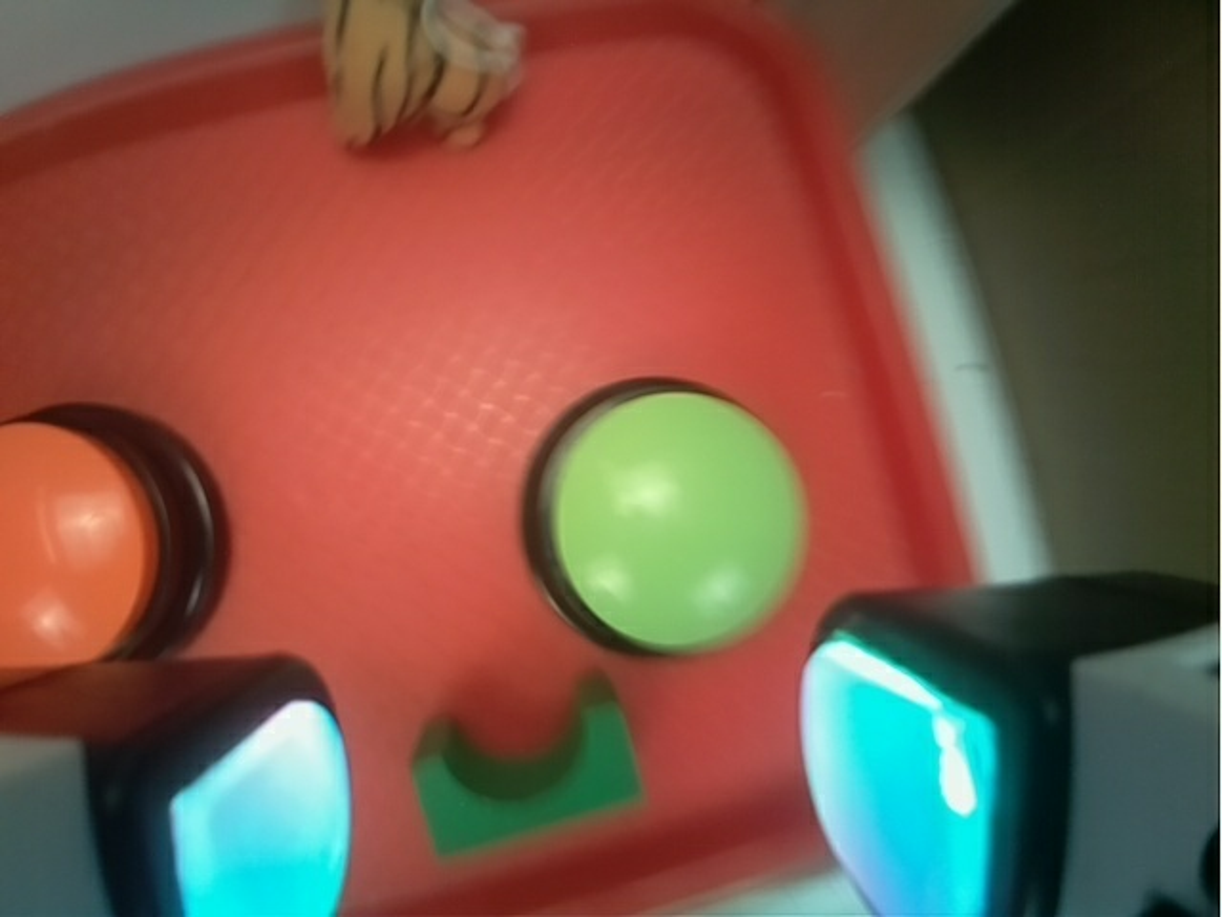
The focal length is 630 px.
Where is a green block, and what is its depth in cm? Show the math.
Position in the image: (482, 801)
Edge pixels: (418, 796), (629, 736)
Apparent size = √((629 - 418)² + (796 - 736)²) = 219 px
Actual size ≈ 6.1 cm
Depth = focal length · actual size / apparent size = 630 · 6.1 / 219 = 17.5 cm
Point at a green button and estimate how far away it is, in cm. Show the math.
Position in the image: (676, 497)
Edge pixels: (678, 392), (678, 650)
Apparent size = 650 - 392 = 258 px
Actual size ≈ 7.2 cm
Depth = focal length · actual size / apparent size = 630 · 7.2 / 258 = 17.6 cm
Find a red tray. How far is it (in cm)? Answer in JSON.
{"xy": [367, 333], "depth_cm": 20.6}
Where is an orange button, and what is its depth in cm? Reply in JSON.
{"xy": [79, 526], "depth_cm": 16.1}
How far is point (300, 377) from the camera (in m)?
0.203
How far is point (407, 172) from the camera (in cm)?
21.1
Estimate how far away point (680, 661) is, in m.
0.209
